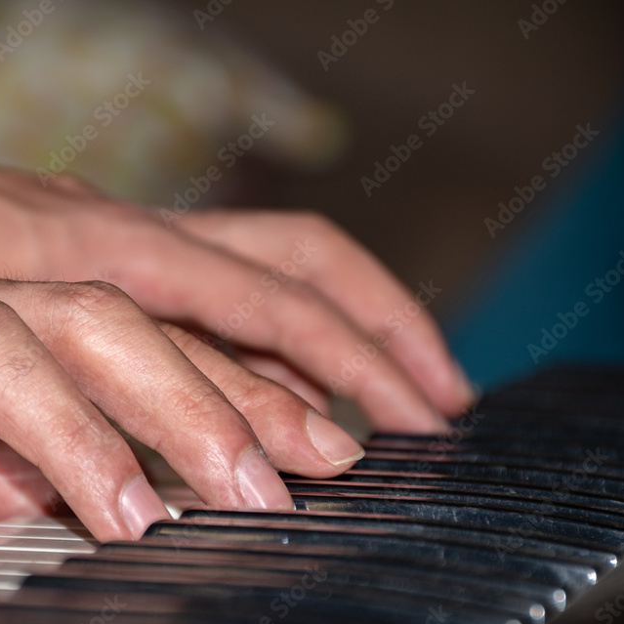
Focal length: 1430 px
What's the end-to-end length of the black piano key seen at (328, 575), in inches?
3.9 in
